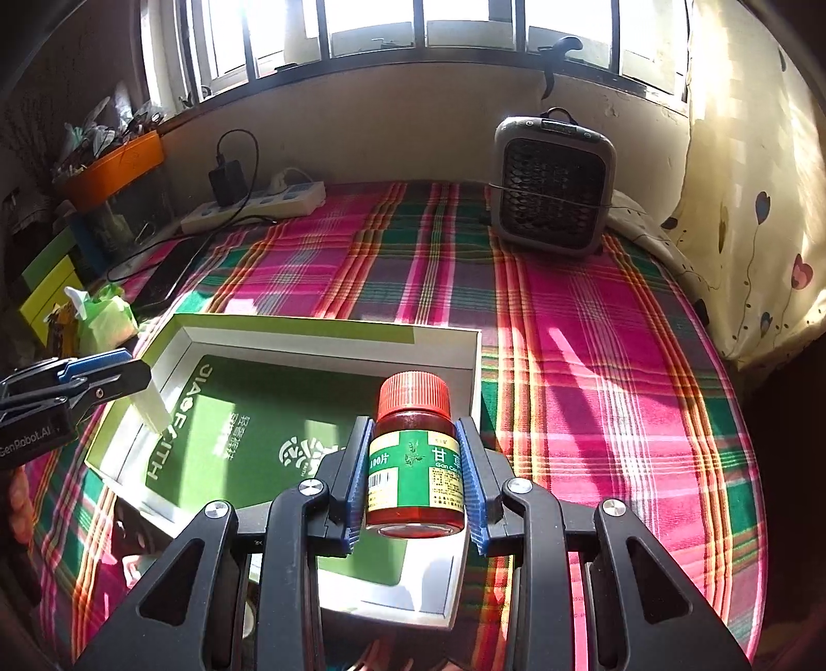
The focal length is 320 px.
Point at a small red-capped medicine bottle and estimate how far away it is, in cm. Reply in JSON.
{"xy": [414, 476], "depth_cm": 8.8}
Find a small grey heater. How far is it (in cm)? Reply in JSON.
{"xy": [552, 185], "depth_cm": 23.8}
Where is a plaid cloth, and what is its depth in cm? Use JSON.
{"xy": [606, 392], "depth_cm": 17.9}
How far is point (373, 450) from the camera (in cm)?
10.1
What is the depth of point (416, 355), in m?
0.19
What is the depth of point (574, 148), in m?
0.20
